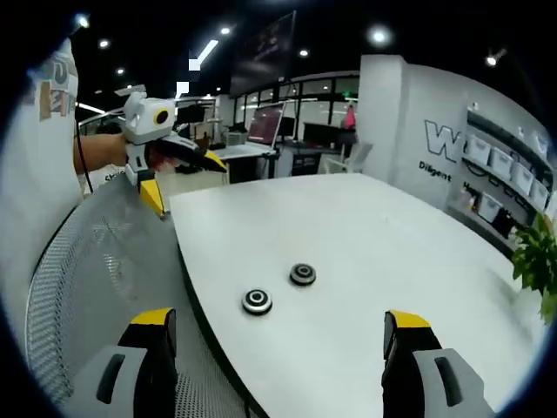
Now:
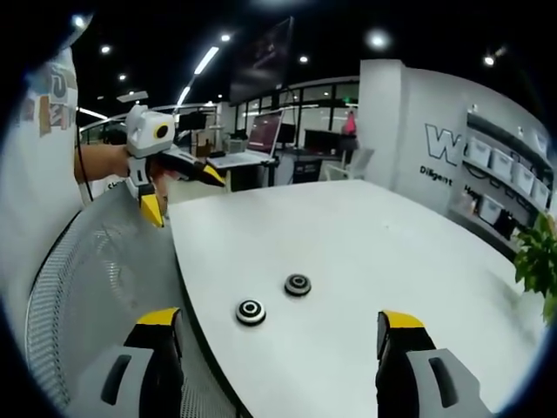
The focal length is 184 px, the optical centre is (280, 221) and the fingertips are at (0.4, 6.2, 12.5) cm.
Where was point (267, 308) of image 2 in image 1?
[273, 298]
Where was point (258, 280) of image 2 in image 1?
[261, 272]
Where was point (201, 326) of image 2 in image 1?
[206, 316]
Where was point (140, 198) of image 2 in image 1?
[139, 184]
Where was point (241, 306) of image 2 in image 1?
[247, 296]
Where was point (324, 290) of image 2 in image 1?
[328, 281]
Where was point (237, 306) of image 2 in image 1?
[243, 295]
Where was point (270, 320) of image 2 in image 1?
[276, 310]
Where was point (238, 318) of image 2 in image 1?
[245, 307]
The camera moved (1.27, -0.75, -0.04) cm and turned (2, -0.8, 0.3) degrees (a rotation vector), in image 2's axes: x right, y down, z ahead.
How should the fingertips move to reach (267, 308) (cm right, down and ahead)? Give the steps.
Match in image 1: (273, 298)
Lens distortion: small
Corrected for the turn = (273, 298) rotated by (-2, 0.8, -0.3) degrees = (276, 306)
Shift in x = 276 - 267 = 9 px, too small to triangulate
Depth: about 25.5 cm
Right of the camera: about -2.0 cm
Down from the camera: about 13.2 cm
Offset = (right, down, depth) - fingertips = (-2.0, 13.2, 25.5) - (0.4, 6.2, 12.5) = (-2.4, 7.0, 13.0) cm
Would the fingertips close on that exact spot? no
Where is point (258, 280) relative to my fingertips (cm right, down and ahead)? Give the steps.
Match in image 1: (261, 272)
Lens distortion: small
Corrected for the turn = (261, 272) rotated by (-2, 0.8, -0.3) degrees = (264, 279)
Shift in x = 264 - 258 = 6 px, too small to triangulate
Depth: about 30.6 cm
Right of the camera: about -3.9 cm
Down from the camera: about 10.3 cm
Offset = (right, down, depth) - fingertips = (-3.9, 10.3, 30.6) - (0.4, 6.2, 12.5) = (-4.3, 4.1, 18.1) cm
Would the fingertips close on that exact spot? no
